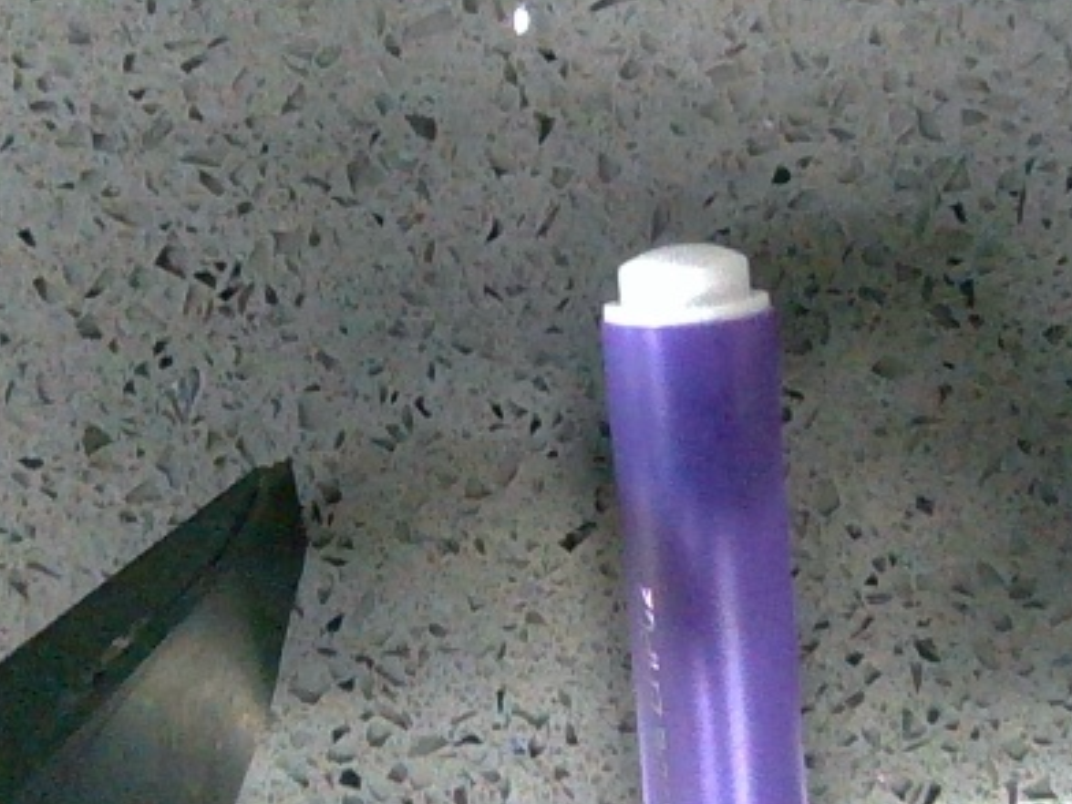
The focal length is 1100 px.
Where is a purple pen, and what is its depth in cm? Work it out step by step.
Pixel: (690, 335)
Edge pixels: (627, 591), (791, 580)
Size in pixels = √((791 - 627)² + (591 - 580)²) = 164 px
Real size ≈ 1.5 cm
Distance = focal length × real size / size in pixels = 1100 × 1.5 / 164 = 10.1 cm
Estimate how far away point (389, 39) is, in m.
0.107
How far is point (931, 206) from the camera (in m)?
0.108
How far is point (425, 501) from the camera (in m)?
0.108
